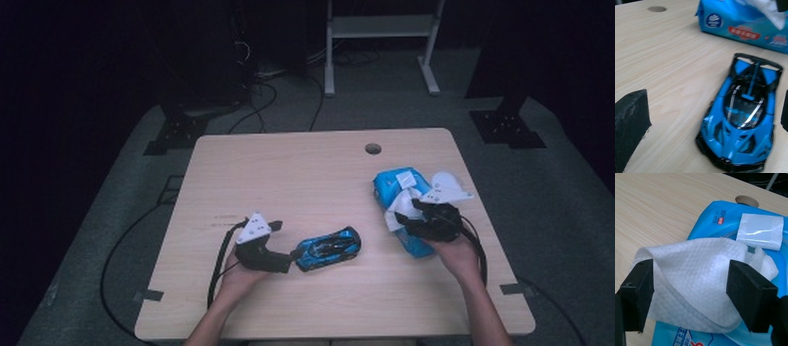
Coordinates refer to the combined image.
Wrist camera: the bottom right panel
please estimate depth for the white wipe at [696, 270]
I need it in centimetres.

11.9 cm

the point at [635, 229] vs the point at [710, 218], which is further away

The point at [635, 229]

How far from the camera would you say the point at [722, 295] is? I need it in centimetres.

10.9 cm

